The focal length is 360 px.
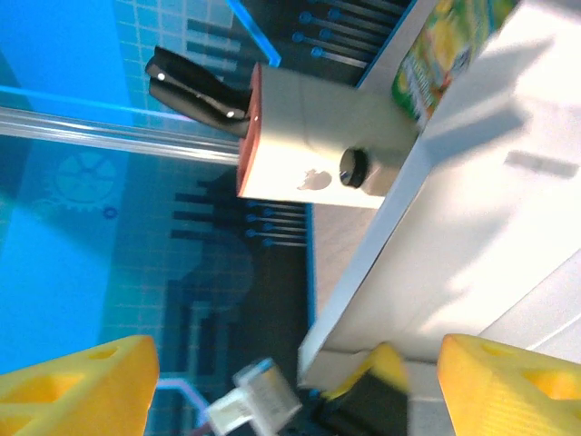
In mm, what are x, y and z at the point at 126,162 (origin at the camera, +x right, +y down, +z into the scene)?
(-365, -131, 780)

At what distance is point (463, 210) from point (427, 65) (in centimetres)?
26.2

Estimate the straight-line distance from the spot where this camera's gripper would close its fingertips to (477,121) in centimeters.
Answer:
11.5

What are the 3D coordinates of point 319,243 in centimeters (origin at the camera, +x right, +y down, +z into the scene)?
(5.7, 4.6, 74.2)

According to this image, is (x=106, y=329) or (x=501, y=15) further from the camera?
(x=106, y=329)

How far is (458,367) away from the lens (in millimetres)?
83

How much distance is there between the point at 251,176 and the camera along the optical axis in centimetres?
41.4

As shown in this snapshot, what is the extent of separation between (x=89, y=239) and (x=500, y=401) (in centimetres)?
77.8

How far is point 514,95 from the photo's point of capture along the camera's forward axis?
133mm

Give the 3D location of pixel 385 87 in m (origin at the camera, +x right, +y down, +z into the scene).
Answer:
(0.140, -0.200, 0.528)

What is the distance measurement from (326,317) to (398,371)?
0.274 ft

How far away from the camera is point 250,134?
1.365ft

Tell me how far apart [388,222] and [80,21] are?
608 millimetres

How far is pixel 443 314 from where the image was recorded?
25.2 centimetres

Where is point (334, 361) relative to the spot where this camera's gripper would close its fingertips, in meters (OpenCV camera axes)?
(0.030, 0.068, 0.167)

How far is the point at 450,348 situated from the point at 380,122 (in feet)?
1.232

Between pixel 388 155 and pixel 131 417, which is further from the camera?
pixel 388 155

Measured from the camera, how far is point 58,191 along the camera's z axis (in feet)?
2.357

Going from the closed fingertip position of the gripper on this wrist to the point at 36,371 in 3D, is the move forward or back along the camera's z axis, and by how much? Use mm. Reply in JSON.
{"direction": "back", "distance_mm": 21}

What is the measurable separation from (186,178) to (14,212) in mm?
333

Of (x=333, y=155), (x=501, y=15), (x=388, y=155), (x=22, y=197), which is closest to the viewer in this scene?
(x=501, y=15)

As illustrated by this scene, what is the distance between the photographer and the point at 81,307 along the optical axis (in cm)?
66.0

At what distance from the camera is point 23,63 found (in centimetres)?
61.2

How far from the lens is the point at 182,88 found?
394mm

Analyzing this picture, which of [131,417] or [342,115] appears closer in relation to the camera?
[131,417]

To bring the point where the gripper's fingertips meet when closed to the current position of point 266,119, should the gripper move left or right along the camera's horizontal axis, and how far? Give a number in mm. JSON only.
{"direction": "left", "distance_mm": 28}

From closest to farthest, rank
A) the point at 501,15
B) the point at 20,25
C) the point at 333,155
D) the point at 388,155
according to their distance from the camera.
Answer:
the point at 501,15 < the point at 388,155 < the point at 333,155 < the point at 20,25
